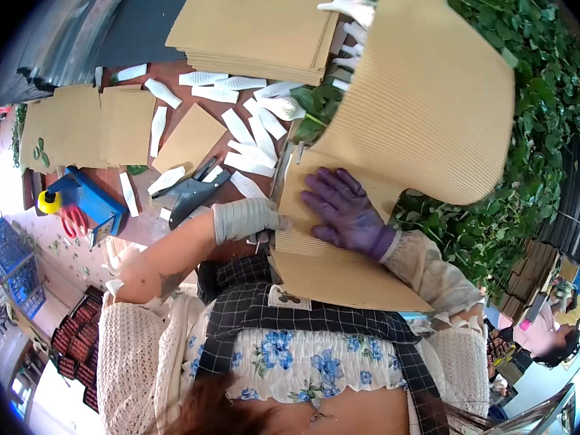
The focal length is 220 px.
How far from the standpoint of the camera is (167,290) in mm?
259

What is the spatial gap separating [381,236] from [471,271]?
278mm

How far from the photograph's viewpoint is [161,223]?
387 millimetres

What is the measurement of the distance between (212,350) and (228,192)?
11.24 inches

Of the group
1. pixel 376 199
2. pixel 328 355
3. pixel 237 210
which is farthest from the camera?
pixel 376 199

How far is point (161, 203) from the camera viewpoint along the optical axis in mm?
377

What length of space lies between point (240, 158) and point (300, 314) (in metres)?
0.264

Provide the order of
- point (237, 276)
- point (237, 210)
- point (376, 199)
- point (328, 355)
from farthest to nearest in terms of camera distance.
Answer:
point (376, 199) → point (237, 276) → point (237, 210) → point (328, 355)

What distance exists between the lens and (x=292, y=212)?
352 millimetres

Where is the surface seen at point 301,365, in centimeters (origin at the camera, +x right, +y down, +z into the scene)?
(0.8, 12.6, 16.0)

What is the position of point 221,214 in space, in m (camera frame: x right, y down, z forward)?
(-0.091, -0.004, 0.288)

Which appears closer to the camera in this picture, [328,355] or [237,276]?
[328,355]

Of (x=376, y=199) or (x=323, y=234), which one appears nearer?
(x=323, y=234)

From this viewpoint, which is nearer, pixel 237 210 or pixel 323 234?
pixel 237 210

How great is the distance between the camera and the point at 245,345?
16.8 centimetres

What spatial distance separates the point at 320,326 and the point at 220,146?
12.81 inches

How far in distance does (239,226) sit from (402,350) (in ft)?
0.834

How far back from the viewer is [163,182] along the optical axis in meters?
0.349

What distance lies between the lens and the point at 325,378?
0.151 metres

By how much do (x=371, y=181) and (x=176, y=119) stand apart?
1.200 feet

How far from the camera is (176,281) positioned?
0.892 feet

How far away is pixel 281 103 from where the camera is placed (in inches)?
12.24

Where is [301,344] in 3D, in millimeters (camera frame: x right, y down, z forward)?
(9, 113, 174)
